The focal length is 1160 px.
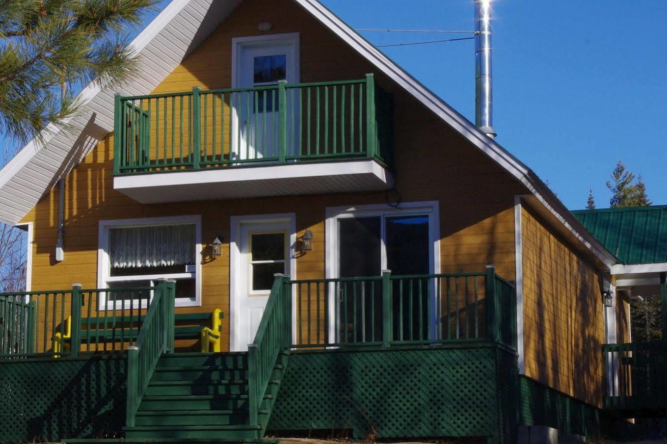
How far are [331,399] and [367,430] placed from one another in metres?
0.61

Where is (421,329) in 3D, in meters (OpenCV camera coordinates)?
(1.08, 1.32, 14.23)

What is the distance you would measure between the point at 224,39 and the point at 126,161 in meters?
2.64

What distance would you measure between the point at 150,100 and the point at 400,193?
401 centimetres

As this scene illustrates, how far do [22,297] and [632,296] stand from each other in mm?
14625

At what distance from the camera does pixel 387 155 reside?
53.6 ft

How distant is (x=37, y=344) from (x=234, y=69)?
500 cm

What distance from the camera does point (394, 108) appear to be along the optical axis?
16.7 m

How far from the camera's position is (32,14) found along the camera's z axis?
9.84 metres

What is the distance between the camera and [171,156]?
16.6 meters

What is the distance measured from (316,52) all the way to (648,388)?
832 cm

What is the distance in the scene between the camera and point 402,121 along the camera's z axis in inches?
657

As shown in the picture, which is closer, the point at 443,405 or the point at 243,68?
the point at 443,405

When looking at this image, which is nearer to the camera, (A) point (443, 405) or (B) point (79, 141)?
(A) point (443, 405)

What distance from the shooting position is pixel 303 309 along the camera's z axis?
16594mm

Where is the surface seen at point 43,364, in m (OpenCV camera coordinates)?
(-3.86, 1.90, 15.48)

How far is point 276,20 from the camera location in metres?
17.6

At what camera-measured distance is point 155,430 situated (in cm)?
1329

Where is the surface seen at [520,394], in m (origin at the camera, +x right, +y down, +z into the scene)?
(2.47, 2.27, 15.29)

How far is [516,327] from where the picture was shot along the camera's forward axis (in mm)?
15814

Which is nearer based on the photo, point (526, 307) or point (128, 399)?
point (128, 399)
